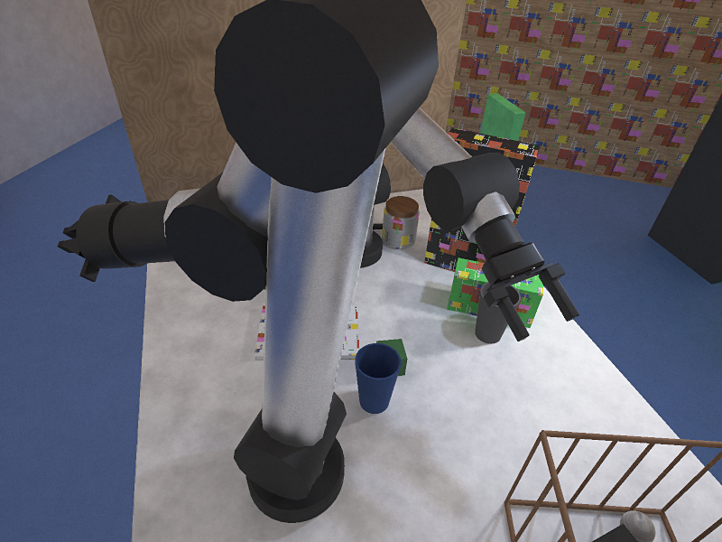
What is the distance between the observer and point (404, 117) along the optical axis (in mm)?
305

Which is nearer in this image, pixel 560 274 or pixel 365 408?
pixel 560 274

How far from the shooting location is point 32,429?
1.554 m

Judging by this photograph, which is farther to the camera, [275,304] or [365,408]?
[365,408]

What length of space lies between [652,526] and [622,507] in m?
0.050

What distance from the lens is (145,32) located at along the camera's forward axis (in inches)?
40.74

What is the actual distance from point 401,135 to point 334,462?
519 millimetres

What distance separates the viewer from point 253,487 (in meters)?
0.657

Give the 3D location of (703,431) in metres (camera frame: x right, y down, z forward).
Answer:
(1.204, 0.563, 1.646)

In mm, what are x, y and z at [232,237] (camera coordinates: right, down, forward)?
(-113, -30, 413)

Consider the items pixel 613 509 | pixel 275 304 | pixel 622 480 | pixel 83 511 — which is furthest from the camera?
pixel 83 511

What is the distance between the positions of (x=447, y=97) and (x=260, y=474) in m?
1.132

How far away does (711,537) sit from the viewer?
66.2 cm

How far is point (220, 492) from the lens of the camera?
2.243 feet

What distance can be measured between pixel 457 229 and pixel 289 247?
71.0cm

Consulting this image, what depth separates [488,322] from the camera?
88.4 cm

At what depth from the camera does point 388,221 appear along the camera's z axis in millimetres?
1109

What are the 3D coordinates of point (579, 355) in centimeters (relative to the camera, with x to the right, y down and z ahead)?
(42.6, 16.4, 91.1)

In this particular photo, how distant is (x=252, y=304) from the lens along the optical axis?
98.3cm

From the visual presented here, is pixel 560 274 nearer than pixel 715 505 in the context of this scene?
Yes

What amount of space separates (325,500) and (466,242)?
1.995ft

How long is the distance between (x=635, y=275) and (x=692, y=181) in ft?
1.740

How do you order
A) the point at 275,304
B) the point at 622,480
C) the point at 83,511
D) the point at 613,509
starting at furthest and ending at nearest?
the point at 83,511 → the point at 613,509 → the point at 622,480 → the point at 275,304
